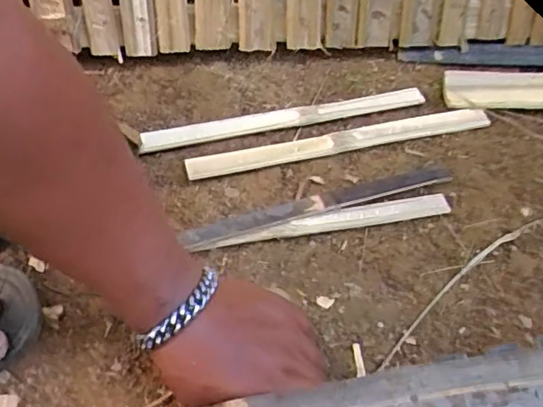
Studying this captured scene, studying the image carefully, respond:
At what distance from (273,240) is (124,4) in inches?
12.10

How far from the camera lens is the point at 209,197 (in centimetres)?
55.0

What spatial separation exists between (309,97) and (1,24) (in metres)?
0.433

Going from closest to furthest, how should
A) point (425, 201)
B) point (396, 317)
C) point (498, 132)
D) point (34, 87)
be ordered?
point (34, 87) < point (396, 317) < point (425, 201) < point (498, 132)

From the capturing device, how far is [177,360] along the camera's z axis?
0.363 metres

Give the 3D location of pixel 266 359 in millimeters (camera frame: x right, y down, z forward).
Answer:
(-3, 101, 365)

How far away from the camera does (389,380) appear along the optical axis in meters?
0.346

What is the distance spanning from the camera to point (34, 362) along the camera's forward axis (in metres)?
0.455

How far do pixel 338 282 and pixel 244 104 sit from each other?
0.772 ft

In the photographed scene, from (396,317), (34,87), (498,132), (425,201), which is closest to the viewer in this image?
(34,87)

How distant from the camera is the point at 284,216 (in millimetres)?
523

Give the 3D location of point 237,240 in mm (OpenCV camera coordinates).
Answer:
(-31, 33, 513)

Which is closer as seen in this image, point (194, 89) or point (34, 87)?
point (34, 87)

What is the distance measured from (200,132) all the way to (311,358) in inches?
11.27

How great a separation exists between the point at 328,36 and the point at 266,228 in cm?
26.8

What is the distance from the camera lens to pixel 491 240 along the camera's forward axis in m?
0.523

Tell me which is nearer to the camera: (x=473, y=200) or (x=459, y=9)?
(x=473, y=200)

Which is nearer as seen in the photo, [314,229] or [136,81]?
[314,229]

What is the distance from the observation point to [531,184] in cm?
56.7

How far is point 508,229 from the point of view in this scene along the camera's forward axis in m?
0.529

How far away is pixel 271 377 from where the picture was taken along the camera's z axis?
0.357 meters

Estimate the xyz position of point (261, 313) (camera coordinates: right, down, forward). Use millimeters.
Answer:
(-7, 74, 384)

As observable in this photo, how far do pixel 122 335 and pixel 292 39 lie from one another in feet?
1.270
